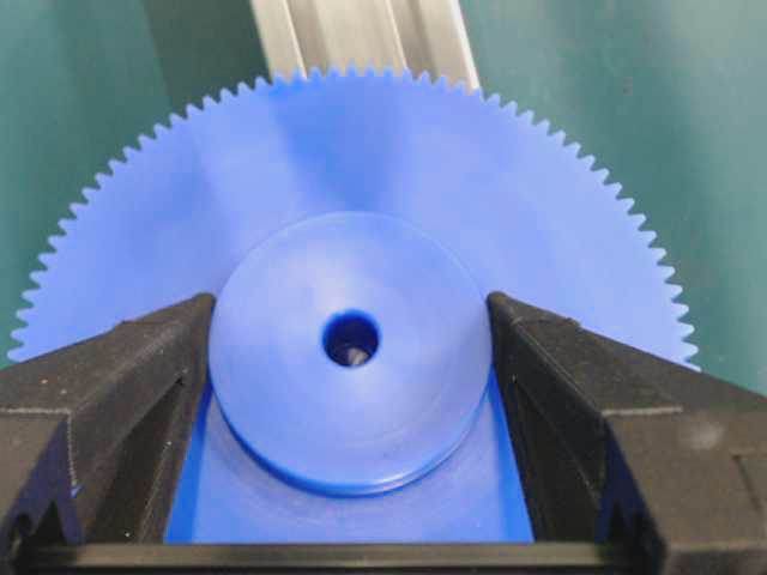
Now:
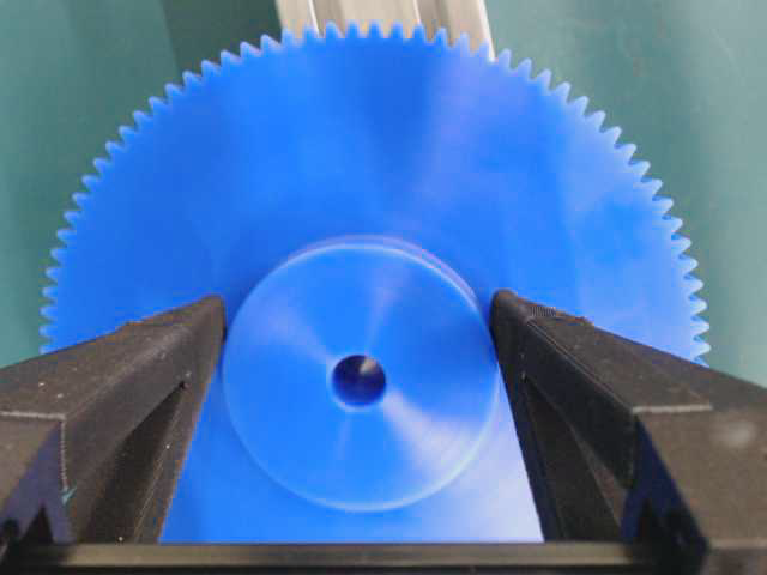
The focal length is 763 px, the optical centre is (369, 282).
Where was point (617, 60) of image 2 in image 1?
[605, 79]
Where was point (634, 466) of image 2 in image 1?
on the gripper
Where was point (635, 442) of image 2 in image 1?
on the gripper
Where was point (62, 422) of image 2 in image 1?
on the gripper
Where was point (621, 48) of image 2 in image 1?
[608, 67]
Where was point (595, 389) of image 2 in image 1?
on the gripper
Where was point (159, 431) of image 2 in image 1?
on the gripper
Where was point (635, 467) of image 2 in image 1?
on the gripper
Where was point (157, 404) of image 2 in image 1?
on the gripper
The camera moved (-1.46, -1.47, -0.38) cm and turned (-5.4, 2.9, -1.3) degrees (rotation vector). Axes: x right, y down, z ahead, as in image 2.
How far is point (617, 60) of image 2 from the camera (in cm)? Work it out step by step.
Same point in image 1: (605, 79)
Lens distortion: small
Corrected for the turn = (605, 79) rotated by (5.4, -2.9, 1.3) degrees = (575, 9)
Parallax in y = 9 - 60 = -51 px
Pixels from centre = 9 - 282 = -273 px
Depth = (focal length × move down - pixels from centre × move ahead) / parallax = (763 × (-1.47) - (-273) × (-0.38)) / (-51) = (-1121.61 - 103.74) / (-51) = -1225.35 / (-51) = 24.0 cm
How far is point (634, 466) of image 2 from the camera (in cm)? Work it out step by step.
Same point in image 1: it moves with the camera, so can't triangulate
Estimated depth ≈ 9.2 cm
